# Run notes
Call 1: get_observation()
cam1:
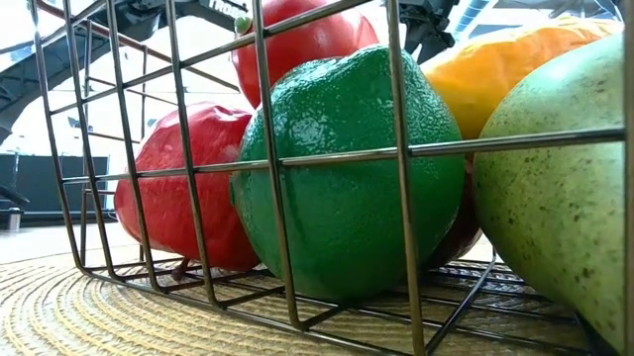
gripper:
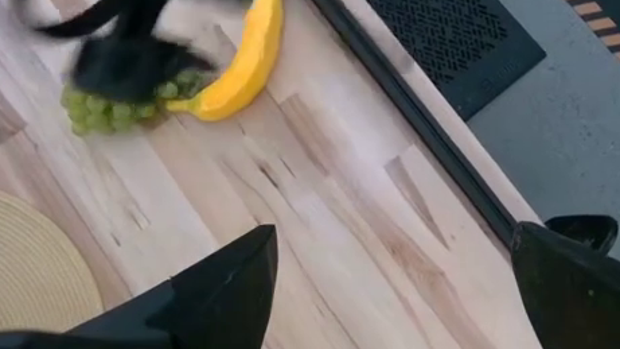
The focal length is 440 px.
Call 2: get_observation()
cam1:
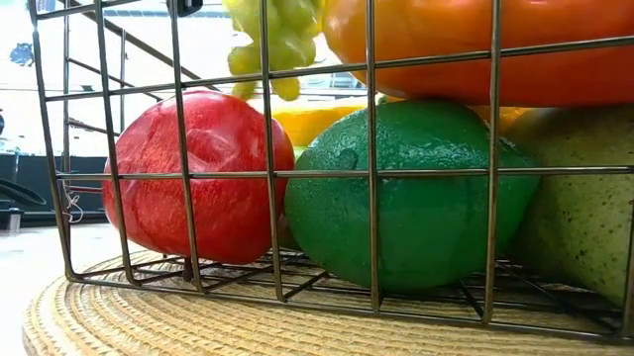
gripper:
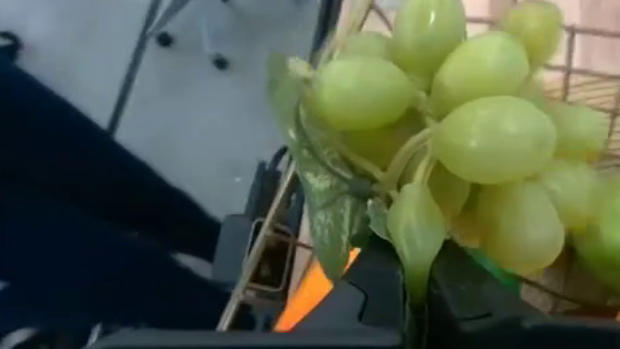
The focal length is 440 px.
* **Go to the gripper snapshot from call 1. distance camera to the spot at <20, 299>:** 18.2 inches.
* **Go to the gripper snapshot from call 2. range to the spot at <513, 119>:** 3.4 inches.
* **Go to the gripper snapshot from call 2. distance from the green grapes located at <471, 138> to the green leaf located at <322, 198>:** 1.5 inches.
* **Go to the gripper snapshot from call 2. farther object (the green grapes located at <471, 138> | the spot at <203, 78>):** The spot at <203, 78>.
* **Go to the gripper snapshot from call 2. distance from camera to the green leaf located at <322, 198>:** 4.3 inches.
